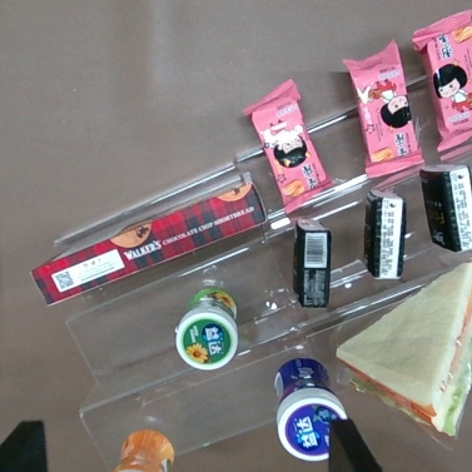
When the sandwich is dragged toward the photo's centre, which side of it trails, right or left?
A: right
B: left
Answer: A
To tow the sandwich closer to the centre of the photo, which side of it should the rope be tied to, right or left?
A: left
B: right
Answer: A
